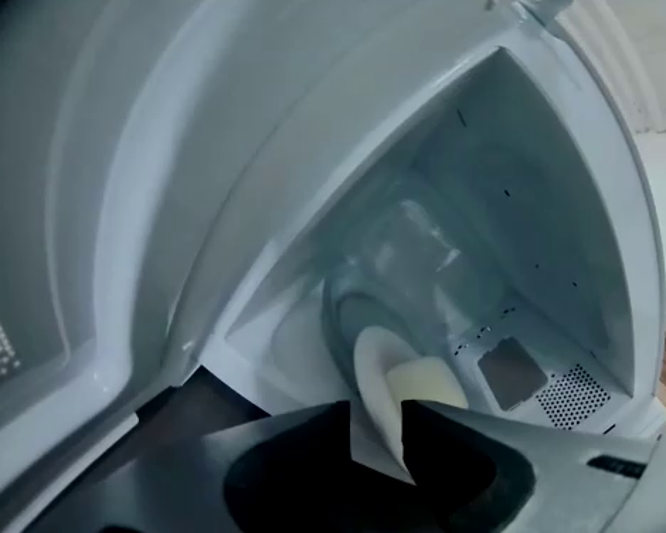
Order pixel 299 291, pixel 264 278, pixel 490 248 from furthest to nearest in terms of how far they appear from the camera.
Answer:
pixel 490 248
pixel 299 291
pixel 264 278

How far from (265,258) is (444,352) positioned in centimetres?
35.2

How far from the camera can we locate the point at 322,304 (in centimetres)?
19.6

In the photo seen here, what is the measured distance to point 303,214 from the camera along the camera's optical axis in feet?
0.252

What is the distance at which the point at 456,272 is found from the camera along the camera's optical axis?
1.040 ft

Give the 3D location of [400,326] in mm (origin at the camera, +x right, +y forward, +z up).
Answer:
(93, 279, -84)

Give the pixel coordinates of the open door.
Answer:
(65, 223)

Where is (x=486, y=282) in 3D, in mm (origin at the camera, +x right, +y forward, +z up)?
(257, 302, -21)

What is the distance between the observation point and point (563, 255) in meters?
0.129

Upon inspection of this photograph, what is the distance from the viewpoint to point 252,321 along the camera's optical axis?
12.7cm

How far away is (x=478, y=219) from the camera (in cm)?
24.3

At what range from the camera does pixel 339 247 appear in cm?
32.7

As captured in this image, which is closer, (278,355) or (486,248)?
(278,355)

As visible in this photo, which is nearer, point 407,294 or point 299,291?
point 299,291

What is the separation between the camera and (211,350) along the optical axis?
0.106 meters

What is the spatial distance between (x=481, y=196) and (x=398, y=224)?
13.9 centimetres

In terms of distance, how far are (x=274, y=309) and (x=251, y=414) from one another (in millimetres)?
73

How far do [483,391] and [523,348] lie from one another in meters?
0.085
